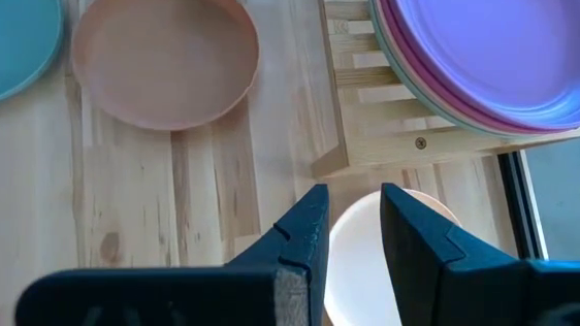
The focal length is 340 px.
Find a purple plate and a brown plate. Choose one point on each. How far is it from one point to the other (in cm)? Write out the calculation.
Purple plate: at (515, 21), depth ~ 23.8 cm
Brown plate: at (166, 46), depth ~ 39.1 cm
Gap in the image plane ~ 32.4 cm
Depth gap = 39.1 - 23.8 = 15.3 cm
Straight-line distance = sqrt(gap in the image plane**2 + depth gap**2) = sqrt(32.4**2 + 15.3**2) = 35.8 cm
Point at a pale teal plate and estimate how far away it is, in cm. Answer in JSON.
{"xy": [26, 20], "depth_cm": 36.1}
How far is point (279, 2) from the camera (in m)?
0.429
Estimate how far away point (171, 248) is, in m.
0.354
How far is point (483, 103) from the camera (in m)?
0.188
